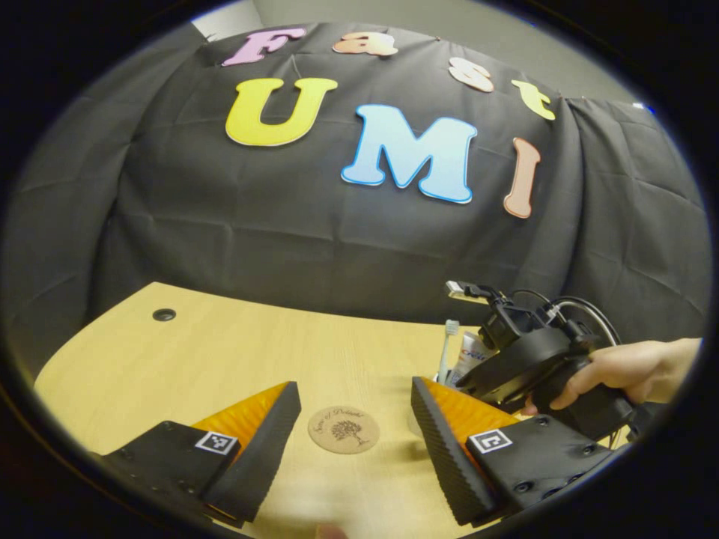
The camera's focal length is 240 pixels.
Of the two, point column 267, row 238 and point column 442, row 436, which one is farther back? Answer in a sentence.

Seen from the camera, of point column 267, row 238 and point column 442, row 436 the further one is point column 267, row 238.

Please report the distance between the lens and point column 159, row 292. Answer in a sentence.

In this image, the depth of point column 159, row 292 is roughly 0.517 m.

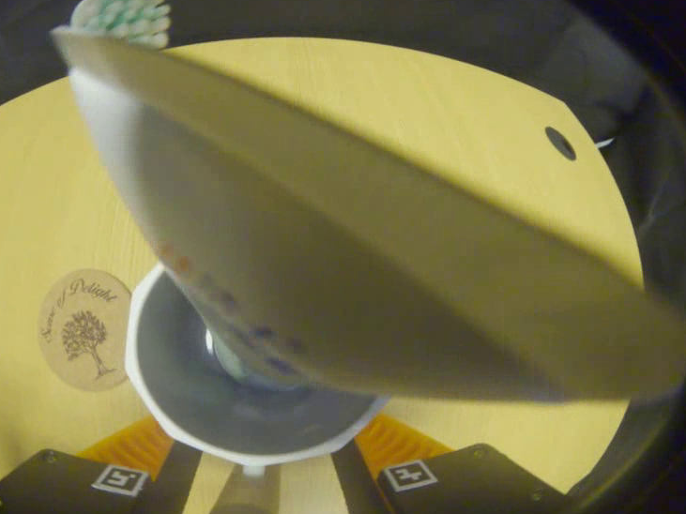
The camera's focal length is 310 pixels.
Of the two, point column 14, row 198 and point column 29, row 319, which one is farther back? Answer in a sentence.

Seen from the camera, of point column 14, row 198 and point column 29, row 319 the further one is point column 14, row 198.

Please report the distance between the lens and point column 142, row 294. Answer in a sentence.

In this image, the depth of point column 142, row 294 is roughly 0.071 m.

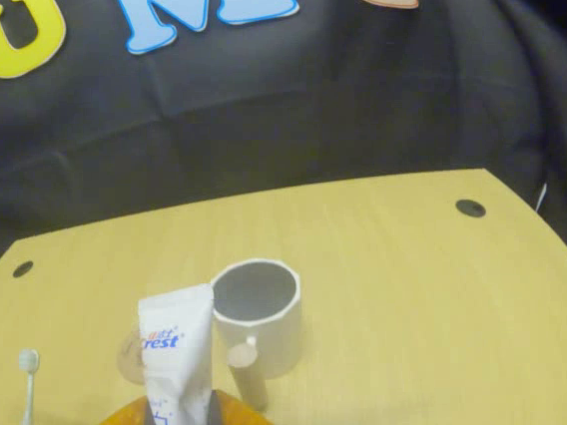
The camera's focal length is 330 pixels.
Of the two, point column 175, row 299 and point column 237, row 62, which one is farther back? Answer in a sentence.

Seen from the camera, of point column 175, row 299 and point column 237, row 62 the further one is point column 237, row 62.

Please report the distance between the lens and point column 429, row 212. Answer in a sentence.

In this image, the depth of point column 429, row 212 is roughly 0.509 m.

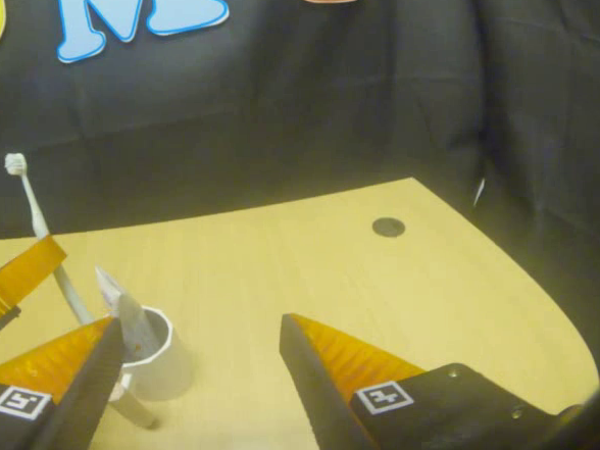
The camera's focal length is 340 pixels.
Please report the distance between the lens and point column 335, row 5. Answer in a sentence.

In this image, the depth of point column 335, row 5 is roughly 0.503 m.

